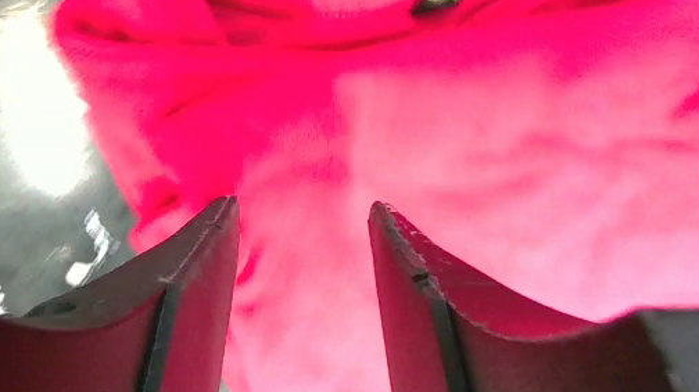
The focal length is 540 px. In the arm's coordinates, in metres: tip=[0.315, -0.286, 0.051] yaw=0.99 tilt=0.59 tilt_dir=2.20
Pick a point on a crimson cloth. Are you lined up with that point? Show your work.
Crimson cloth: at (548, 122)
Spot straight below the gripper: (291, 189)
Error right in the picture: about 0.084 m
Error up in the picture: about 0.018 m
Picture right, in the arm's axes = (cos(yaw), sin(yaw)) = (cos(0.99), sin(0.99)) = (0.549, 0.836)
Picture up, in the arm's axes = (-sin(yaw), cos(yaw)) = (-0.836, 0.549)
Move = error right * picture right + error up * picture up = 0.084 * (0.549, 0.836) + 0.018 * (-0.836, 0.549) = (0.031, 0.080) m
Target = tip + move = (0.315, -0.286) + (0.031, 0.080) = (0.346, -0.206) m
Distance to move = sqrt(0.031^2 + 0.080^2) = 0.086 m
Lined up (within 0.02 m)? 0.086 >= 0.02, so no
